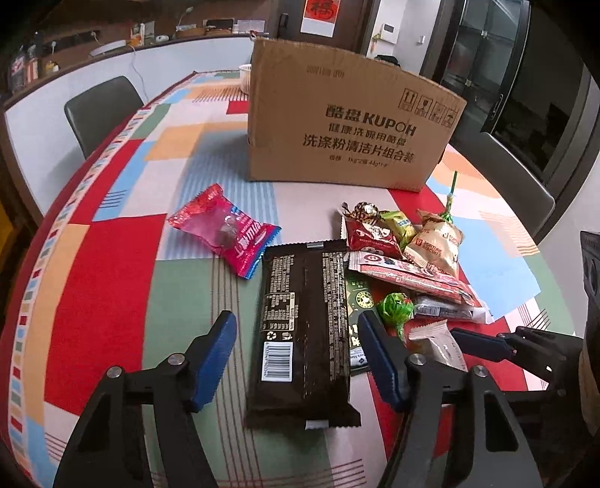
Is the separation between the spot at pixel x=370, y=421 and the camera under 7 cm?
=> No.
